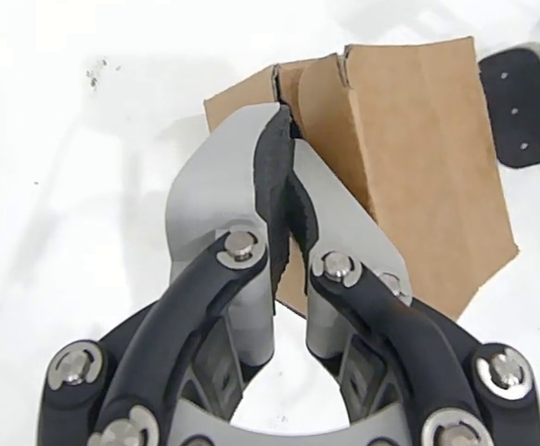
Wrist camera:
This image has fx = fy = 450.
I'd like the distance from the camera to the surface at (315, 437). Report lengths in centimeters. approximately 7 cm
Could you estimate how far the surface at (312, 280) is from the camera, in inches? approximately 4 in
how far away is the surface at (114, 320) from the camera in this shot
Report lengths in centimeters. approximately 21 cm
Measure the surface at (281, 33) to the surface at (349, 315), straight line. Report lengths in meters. approximately 0.18 m
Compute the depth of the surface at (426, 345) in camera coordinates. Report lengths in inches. approximately 3 in
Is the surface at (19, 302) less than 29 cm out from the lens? yes
